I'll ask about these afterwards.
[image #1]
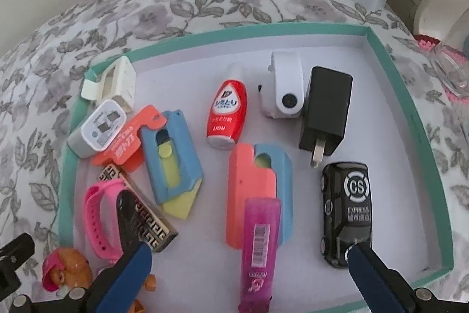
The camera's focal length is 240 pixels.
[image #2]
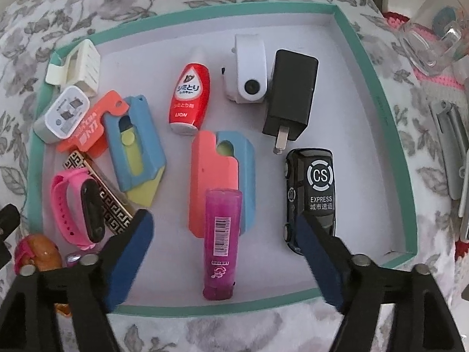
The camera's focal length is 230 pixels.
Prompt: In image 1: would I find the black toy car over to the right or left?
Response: right

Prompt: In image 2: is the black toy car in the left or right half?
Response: right

